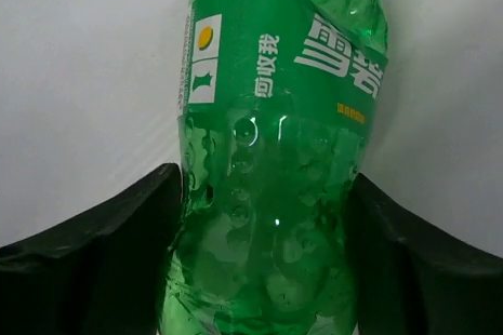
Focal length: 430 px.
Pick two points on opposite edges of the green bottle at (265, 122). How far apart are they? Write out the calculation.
Physical size ≈ 5.3 cm
Edge pixels: (179, 114), (369, 133)
Size in pixels = √((369 − 179)² + (133 − 114)²) = 191 px
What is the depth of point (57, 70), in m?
0.18
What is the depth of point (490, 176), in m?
0.15
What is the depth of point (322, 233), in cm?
11.2
